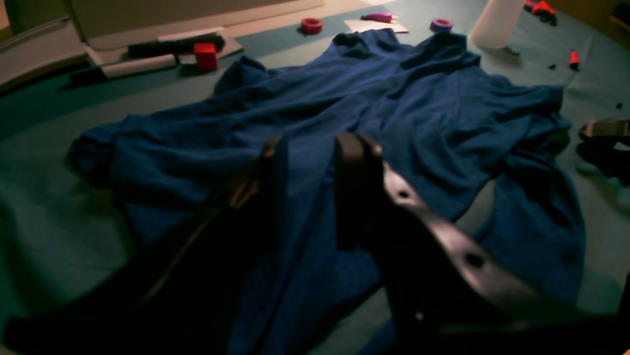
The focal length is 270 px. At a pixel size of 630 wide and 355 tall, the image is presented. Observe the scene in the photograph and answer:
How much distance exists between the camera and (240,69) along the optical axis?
1.202 feet

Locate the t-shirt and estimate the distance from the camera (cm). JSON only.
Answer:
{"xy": [394, 109], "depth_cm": 38.6}

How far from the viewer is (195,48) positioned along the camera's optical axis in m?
0.419

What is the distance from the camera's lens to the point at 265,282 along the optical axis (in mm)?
219

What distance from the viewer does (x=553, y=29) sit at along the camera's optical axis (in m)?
0.734

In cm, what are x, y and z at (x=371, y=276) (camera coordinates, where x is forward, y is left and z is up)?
(23.2, -4.5, -8.3)

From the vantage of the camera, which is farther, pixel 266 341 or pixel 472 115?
pixel 472 115

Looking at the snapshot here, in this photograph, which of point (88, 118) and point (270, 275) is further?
point (88, 118)

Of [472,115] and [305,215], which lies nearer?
[305,215]

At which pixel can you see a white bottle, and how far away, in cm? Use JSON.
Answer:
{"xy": [494, 22], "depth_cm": 57.9}

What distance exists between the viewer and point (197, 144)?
30.7 cm

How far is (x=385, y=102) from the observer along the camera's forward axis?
389 millimetres

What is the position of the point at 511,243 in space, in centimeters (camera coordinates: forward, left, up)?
(25.6, -18.4, -6.1)

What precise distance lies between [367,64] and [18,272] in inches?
19.75

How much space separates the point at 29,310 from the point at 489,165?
1.477ft

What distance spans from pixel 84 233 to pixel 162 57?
30.5 cm

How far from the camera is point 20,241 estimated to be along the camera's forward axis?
0.728 feet

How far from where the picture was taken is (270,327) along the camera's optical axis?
0.202 meters

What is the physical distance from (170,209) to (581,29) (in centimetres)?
113.7
